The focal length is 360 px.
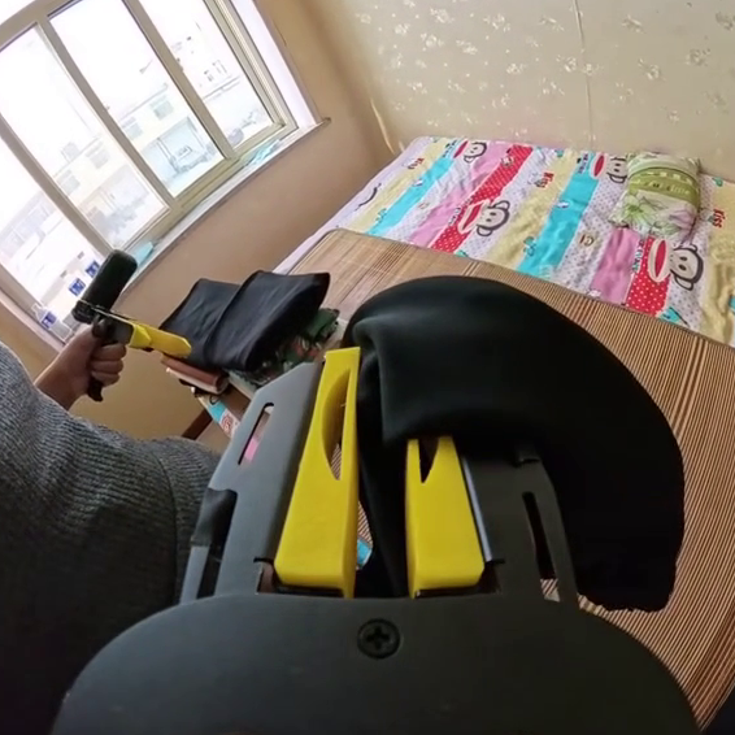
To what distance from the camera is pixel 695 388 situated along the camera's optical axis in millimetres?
941

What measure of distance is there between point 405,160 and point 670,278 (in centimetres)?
194.2

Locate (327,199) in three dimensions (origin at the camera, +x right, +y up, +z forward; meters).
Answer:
(-0.336, 1.393, 2.845)

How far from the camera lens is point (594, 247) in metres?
1.408

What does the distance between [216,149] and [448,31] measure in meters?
1.849

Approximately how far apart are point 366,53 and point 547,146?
1516 mm

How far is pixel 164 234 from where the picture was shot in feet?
7.356

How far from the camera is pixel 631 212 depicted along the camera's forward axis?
1394mm

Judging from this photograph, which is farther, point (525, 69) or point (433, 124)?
point (433, 124)

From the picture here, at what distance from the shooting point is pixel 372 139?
2.886 m

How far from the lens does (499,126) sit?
2053 millimetres

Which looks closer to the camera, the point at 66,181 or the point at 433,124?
the point at 66,181

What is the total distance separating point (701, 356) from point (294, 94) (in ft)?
10.075

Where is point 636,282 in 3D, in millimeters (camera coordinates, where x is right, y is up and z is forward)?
(1114, 344, 1243)

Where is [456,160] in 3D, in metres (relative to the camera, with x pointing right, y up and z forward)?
(0.592, 1.380, 2.170)

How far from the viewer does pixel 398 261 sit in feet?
5.878

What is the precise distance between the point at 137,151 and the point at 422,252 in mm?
2064

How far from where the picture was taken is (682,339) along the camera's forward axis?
104.3cm

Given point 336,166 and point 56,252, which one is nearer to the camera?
point 56,252

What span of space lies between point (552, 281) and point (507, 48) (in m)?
1.498

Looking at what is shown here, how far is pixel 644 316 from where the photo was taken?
1157 mm
